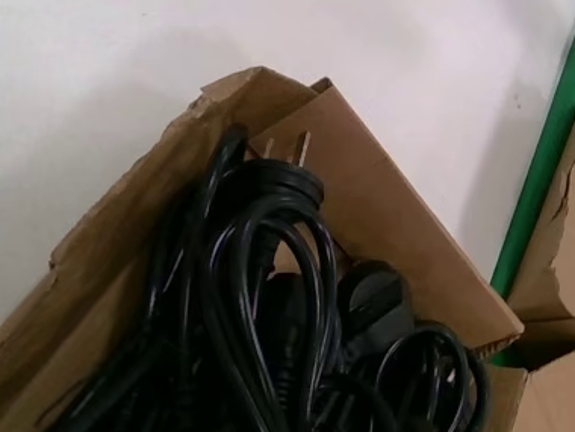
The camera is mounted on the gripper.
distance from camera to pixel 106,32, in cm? Depth: 26.1 cm.
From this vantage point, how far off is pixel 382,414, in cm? Its depth is about 24.1 cm.
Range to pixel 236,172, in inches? 9.4 in from the camera.
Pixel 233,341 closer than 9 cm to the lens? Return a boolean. False
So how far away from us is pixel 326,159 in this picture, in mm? Estimated at 279 mm.
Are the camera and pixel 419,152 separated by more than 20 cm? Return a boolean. True
